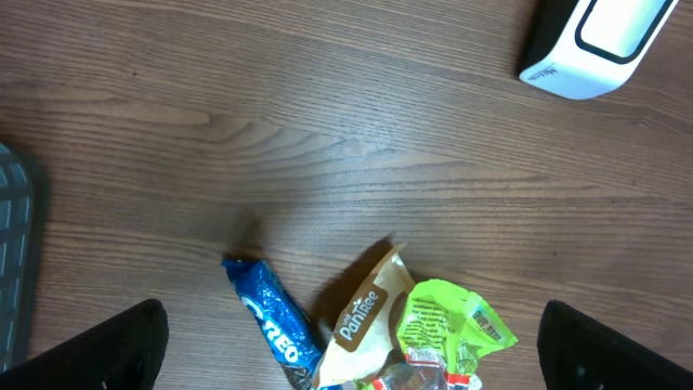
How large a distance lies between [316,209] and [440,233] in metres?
0.14

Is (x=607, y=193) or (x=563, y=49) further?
(x=607, y=193)

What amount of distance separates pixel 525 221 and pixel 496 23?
222mm

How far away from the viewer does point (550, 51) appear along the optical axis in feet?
1.07

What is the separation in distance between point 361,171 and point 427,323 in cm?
15.9

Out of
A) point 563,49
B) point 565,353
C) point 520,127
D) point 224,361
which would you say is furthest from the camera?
point 520,127

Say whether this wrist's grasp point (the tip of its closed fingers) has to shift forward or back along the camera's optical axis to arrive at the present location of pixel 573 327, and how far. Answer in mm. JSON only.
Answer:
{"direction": "back", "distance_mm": 18}

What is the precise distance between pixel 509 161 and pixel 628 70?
134 mm

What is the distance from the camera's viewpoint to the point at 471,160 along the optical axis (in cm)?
38.6

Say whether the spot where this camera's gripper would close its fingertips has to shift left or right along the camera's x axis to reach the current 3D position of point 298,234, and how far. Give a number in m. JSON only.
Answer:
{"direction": "left", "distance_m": 0.050}

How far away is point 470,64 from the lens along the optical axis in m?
0.37

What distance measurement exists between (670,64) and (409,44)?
324mm

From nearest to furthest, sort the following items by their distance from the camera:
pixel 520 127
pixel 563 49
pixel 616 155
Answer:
1. pixel 563 49
2. pixel 520 127
3. pixel 616 155

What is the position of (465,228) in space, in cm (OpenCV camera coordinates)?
(13.2, 3.6, 39.5)

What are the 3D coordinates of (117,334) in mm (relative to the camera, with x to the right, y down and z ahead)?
(-50, 30, 76)

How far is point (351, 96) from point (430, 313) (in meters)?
0.22

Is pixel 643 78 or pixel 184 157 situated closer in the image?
pixel 184 157

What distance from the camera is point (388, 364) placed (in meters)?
0.34

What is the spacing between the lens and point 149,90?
0.33 m

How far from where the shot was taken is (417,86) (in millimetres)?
366

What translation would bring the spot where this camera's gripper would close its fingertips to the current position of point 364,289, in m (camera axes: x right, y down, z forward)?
(0.017, 0.060, 0.258)

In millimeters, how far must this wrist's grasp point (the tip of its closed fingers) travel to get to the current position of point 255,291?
243

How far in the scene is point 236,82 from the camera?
0.34m

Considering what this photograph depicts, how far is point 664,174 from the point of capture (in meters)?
0.43

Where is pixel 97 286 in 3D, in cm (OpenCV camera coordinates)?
(-24.2, 8.8, 33.8)

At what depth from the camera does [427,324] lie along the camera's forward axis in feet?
0.99

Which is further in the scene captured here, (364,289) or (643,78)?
(643,78)
